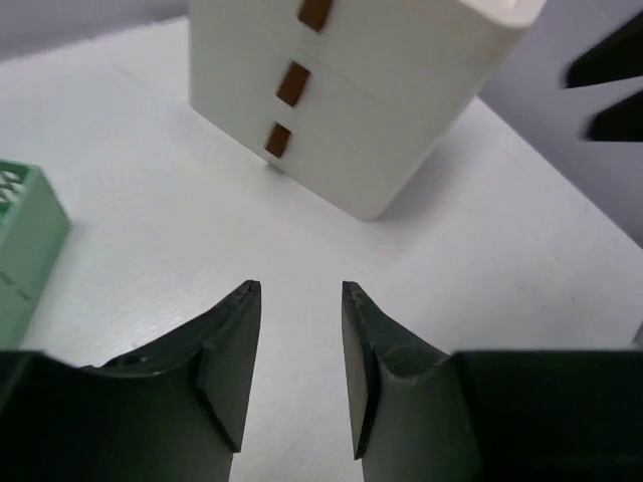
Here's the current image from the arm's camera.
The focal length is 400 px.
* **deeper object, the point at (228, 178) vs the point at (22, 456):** point at (228, 178)
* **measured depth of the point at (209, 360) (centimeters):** 8.1
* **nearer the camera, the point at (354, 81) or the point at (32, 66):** point at (354, 81)
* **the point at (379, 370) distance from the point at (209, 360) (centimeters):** 3.5
